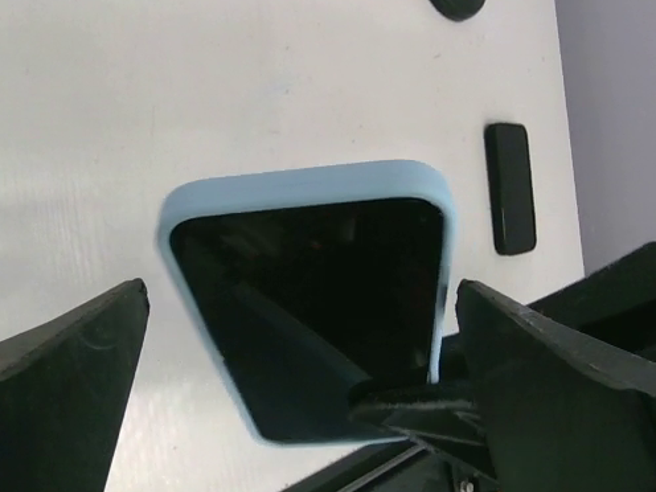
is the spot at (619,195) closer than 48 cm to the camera no
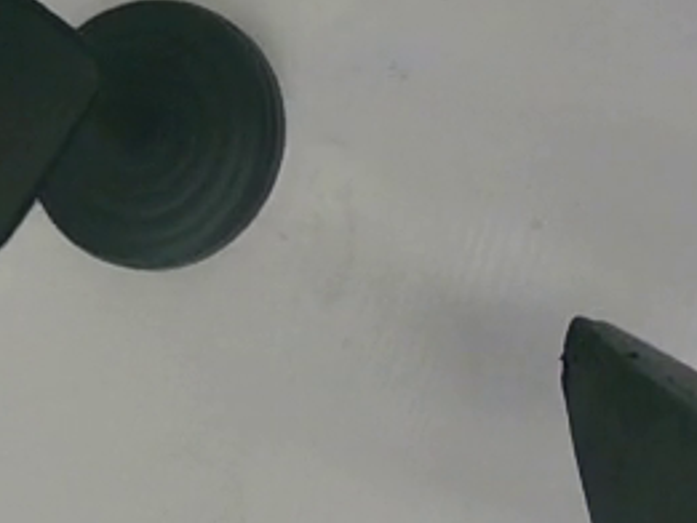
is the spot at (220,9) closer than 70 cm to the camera yes
